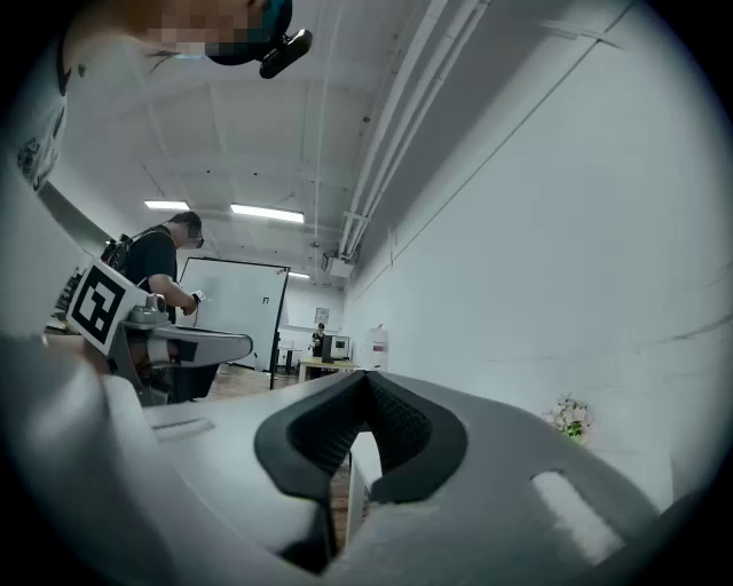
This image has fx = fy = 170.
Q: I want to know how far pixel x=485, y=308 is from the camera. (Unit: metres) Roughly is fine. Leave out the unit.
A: 0.7
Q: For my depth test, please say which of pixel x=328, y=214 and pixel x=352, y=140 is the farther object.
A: pixel x=328, y=214
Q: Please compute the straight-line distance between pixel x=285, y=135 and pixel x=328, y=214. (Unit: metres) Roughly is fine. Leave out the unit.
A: 1.6
